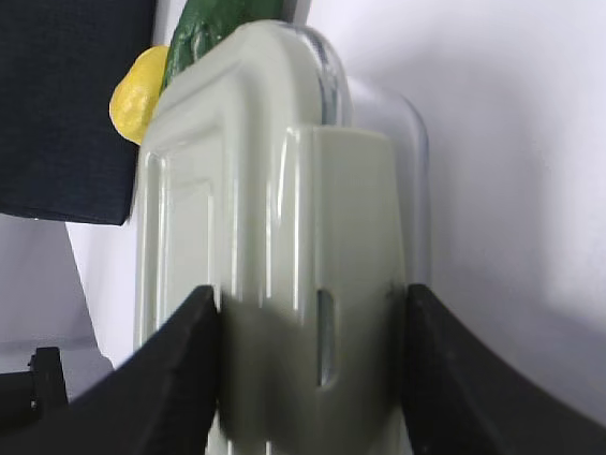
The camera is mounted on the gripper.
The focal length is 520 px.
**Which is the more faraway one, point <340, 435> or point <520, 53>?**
Point <520, 53>.

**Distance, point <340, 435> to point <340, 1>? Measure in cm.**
About 14.9 cm.

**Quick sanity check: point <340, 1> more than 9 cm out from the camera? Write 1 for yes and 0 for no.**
1

